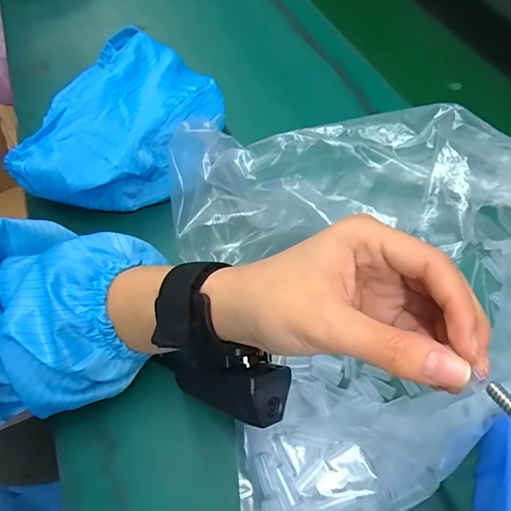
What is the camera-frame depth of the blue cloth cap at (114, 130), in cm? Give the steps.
Opposite edges: (168, 46), (41, 198)
Physical size parallel to the image plane ≈ 19.3 cm
Size in pixels = √((168 − 41)² + (198 − 46)²) = 198 px
Focal length ≈ 430 px
Depth = focal length × physical size / size in pixels = 430 × 19.3 / 198 = 41.9 cm
